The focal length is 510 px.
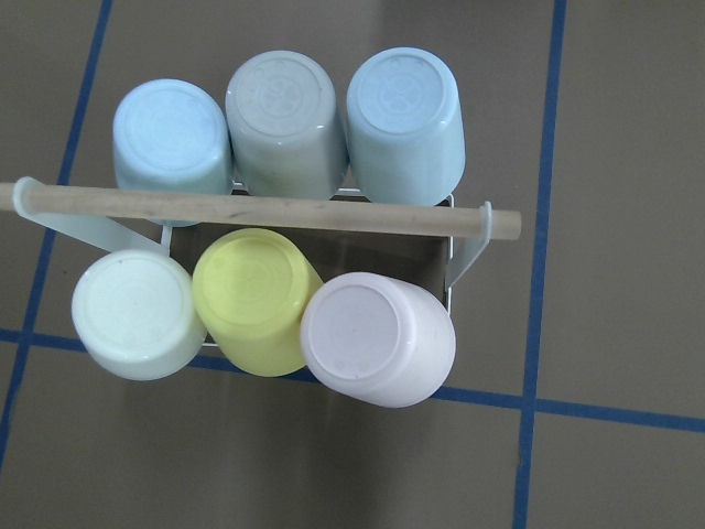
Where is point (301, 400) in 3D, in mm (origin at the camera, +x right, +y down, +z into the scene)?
(-40, 105, 389)

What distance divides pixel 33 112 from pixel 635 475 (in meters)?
0.568

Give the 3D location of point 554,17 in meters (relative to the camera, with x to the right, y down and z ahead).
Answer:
(0.169, -0.207, 0.428)

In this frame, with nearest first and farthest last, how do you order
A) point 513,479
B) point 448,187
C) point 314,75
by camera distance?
point 314,75, point 448,187, point 513,479

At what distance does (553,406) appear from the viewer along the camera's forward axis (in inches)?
14.83

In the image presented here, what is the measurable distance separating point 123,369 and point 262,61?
173 millimetres

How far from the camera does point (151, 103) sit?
0.265 meters

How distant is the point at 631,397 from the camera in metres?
0.374

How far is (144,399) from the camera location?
15.63 inches

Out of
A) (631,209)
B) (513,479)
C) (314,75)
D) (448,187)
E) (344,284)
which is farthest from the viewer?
(631,209)

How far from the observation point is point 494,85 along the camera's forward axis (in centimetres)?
42.2

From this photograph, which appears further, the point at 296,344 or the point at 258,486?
the point at 258,486

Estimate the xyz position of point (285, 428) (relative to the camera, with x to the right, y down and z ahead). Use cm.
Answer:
(-5.2, 12.5, 38.6)

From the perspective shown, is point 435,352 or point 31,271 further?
point 31,271

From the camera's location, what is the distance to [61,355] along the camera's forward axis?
1.336 feet

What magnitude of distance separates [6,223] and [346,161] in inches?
12.31

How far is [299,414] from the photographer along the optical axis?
0.387 meters

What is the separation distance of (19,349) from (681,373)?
0.514 metres

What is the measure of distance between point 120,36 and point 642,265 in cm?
48.0

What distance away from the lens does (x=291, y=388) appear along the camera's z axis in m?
0.391

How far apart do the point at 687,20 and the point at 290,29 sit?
1.096 ft

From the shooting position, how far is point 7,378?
16.02 inches
